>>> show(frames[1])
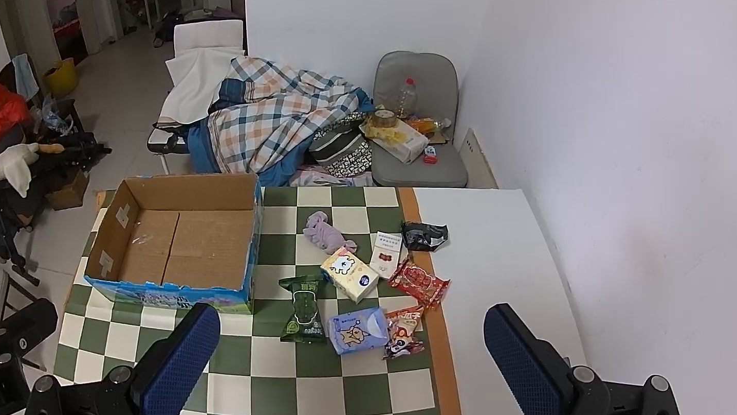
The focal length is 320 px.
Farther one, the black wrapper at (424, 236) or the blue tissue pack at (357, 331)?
black wrapper
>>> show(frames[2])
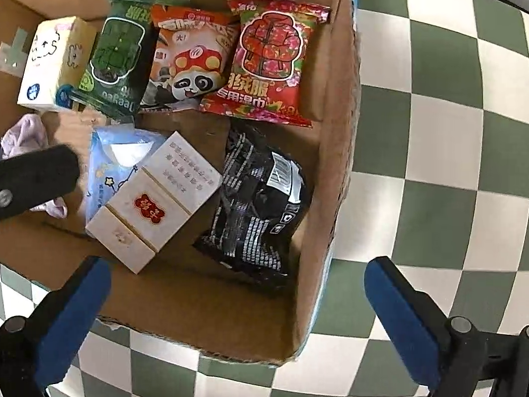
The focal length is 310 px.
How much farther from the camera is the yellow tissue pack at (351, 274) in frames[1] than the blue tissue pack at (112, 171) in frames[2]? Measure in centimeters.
32.2
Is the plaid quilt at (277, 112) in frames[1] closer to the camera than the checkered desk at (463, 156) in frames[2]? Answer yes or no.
No
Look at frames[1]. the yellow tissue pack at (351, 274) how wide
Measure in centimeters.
6.9
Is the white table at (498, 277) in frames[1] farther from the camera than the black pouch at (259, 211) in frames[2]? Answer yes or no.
Yes
